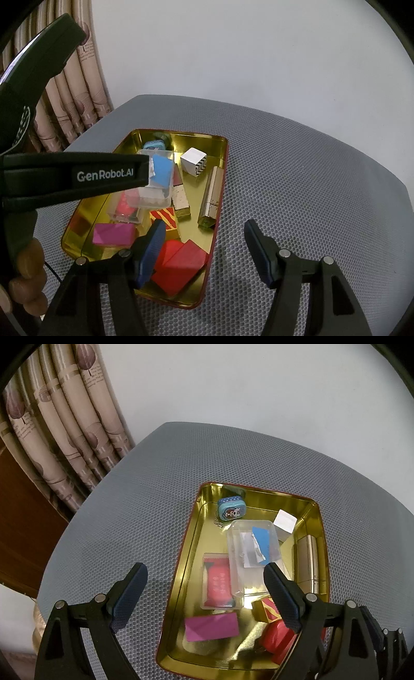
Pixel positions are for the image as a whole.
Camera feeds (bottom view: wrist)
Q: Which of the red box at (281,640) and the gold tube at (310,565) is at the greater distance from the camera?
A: The gold tube.
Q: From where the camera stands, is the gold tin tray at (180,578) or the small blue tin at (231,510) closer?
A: The gold tin tray.
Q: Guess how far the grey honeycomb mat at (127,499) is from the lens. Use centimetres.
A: 29.3 centimetres.
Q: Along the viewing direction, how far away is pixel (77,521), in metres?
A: 0.274 metres.
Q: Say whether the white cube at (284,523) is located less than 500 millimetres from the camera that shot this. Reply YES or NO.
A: YES.
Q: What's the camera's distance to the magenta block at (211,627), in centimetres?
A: 14.6 centimetres.
